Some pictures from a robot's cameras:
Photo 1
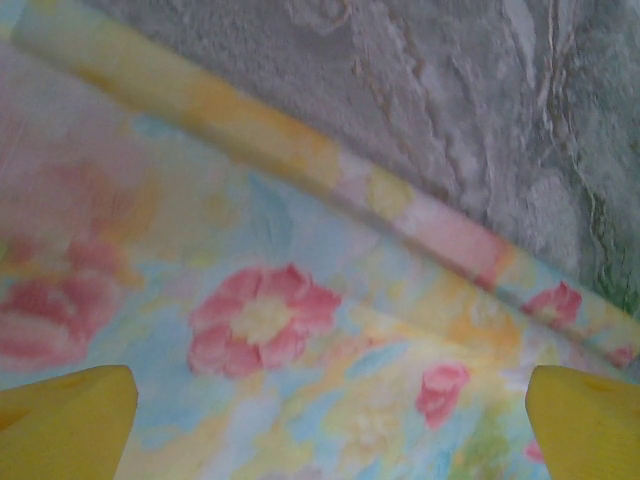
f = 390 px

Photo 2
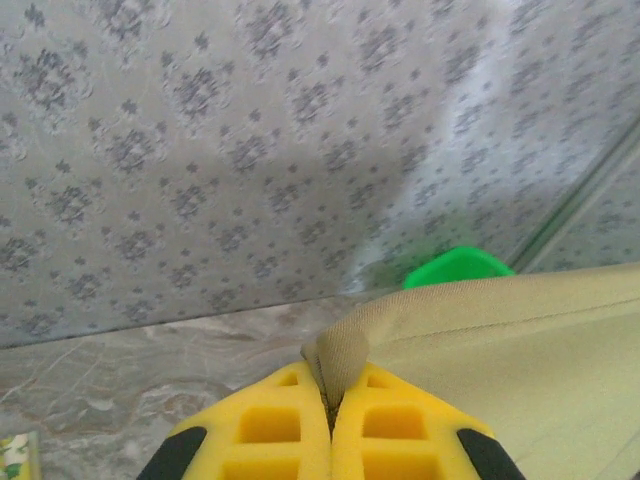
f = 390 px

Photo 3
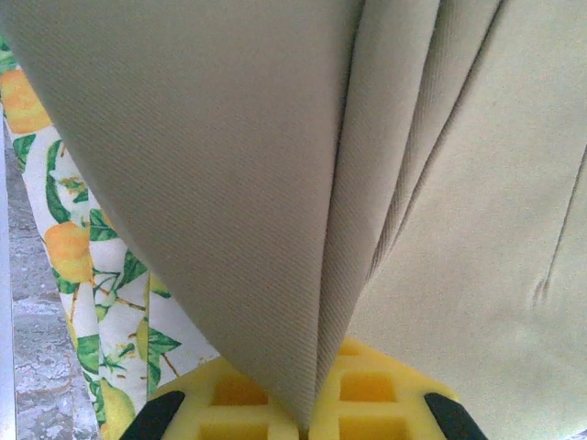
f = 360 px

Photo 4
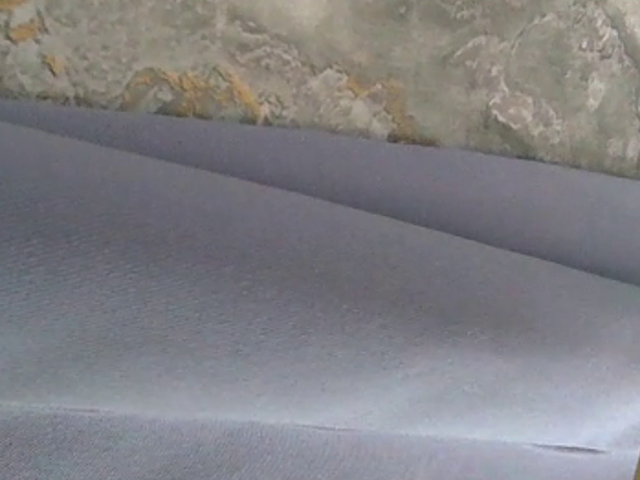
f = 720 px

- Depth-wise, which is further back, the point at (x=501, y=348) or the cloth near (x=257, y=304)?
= point at (x=501, y=348)
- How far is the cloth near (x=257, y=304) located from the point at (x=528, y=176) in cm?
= 6.6
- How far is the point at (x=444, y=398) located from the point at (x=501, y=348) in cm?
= 1.3
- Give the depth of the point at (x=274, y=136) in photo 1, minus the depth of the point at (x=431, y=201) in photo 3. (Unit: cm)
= -4.0
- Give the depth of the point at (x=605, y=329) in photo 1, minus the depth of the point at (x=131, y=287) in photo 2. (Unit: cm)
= -27.2
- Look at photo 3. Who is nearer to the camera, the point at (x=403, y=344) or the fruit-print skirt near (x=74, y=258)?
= fruit-print skirt near (x=74, y=258)
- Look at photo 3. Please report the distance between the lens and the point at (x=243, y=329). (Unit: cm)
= 6.5
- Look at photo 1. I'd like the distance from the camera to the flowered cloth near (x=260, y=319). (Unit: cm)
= 13.6
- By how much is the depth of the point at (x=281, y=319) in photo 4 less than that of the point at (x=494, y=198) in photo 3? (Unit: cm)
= 6.9
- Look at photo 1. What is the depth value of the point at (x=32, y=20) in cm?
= 9.2
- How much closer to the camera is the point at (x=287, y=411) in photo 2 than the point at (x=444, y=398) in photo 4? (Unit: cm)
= 5.1
